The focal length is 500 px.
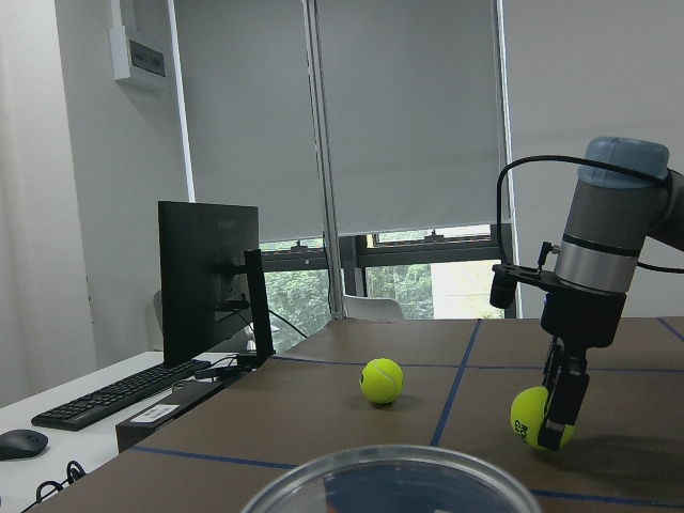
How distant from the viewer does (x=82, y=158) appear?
2096 millimetres

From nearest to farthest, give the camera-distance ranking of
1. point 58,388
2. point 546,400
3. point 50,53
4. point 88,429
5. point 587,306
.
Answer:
point 587,306
point 546,400
point 88,429
point 58,388
point 50,53

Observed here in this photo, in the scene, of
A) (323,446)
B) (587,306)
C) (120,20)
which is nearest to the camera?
(587,306)

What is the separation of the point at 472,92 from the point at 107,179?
1.722 meters

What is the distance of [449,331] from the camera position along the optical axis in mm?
1146

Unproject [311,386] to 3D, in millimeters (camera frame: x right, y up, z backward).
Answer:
(-53, -222, -861)

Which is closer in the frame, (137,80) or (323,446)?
(323,446)

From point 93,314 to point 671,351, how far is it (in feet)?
6.631

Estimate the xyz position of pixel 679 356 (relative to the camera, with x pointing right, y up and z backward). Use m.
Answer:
(0.586, -0.171, -0.859)

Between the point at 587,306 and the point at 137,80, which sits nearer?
the point at 587,306

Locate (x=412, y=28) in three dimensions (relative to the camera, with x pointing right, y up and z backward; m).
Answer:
(0.336, 1.106, -2.383)

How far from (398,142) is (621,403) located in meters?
1.940

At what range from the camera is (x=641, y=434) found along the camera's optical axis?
594 millimetres

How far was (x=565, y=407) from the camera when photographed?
49.7 centimetres

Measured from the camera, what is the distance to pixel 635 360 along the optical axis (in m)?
0.859

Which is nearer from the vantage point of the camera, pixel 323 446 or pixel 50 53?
pixel 323 446

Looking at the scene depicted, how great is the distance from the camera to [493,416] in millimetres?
679

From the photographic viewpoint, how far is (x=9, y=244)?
214.8 cm

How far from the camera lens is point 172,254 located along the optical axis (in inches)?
36.90

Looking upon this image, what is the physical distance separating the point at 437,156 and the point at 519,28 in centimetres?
65.7

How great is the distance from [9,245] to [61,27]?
3.115 ft

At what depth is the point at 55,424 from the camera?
1.036m

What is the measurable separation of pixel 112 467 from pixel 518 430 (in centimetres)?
49.9
